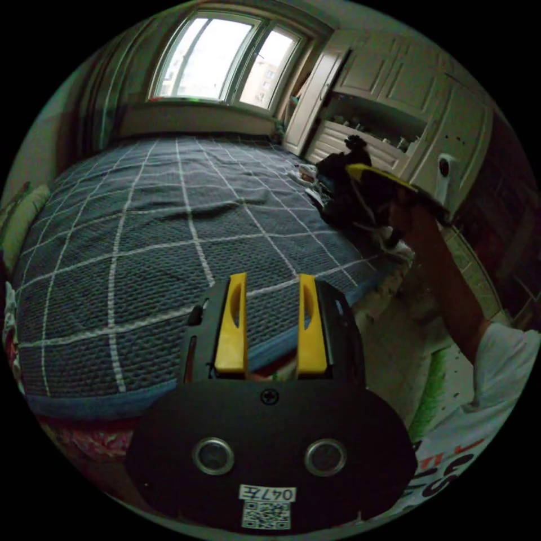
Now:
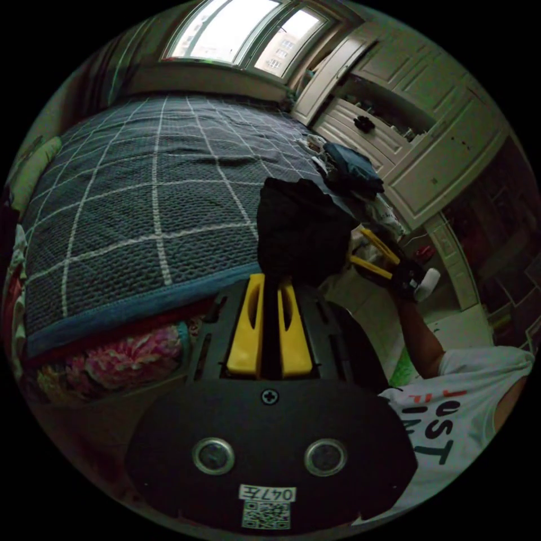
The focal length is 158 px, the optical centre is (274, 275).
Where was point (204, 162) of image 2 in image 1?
[174, 217]
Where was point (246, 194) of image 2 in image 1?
[220, 254]
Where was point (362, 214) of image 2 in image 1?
[368, 246]
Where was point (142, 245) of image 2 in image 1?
[95, 341]
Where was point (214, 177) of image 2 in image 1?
[183, 238]
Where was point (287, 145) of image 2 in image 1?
[277, 180]
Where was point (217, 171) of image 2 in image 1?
[188, 227]
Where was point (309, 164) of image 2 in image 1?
[303, 199]
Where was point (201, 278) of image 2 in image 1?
[155, 386]
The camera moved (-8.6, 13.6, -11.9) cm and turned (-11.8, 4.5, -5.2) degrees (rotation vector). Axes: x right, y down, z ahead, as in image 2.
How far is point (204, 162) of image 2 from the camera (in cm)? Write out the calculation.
In image 1: (174, 217)
Lens distortion: too large to triangulate
Depth ≈ 52.9 cm
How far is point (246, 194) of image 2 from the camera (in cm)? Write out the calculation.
In image 1: (220, 254)
Lens distortion: too large to triangulate
Depth ≈ 54.7 cm
